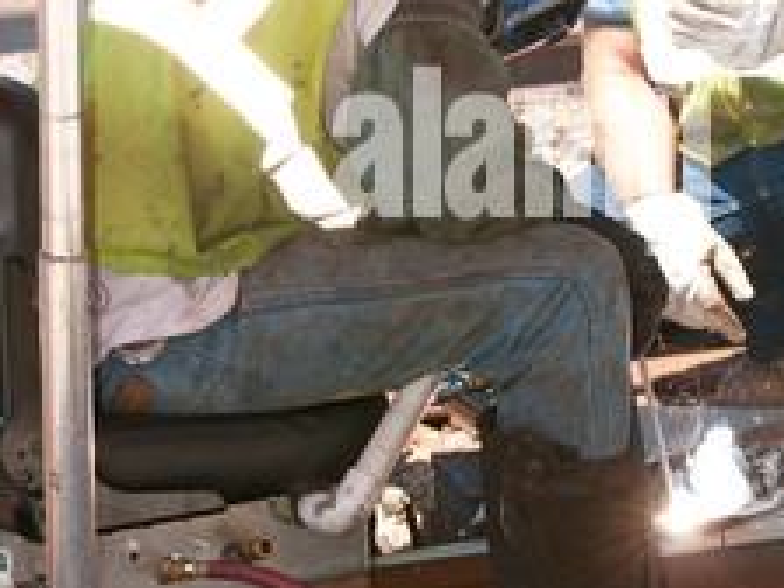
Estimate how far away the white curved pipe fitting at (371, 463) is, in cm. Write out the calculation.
Edges: (439, 379), (305, 528)
Actual size ≈ 31.4 cm
Size in the image = √((439 - 305)² + (528 - 379)²) = 200 px
Focal length ≈ 4610 px
Depth = focal length · actual size / size in the image = 4610 · 31.4 / 200 = 723.8 cm
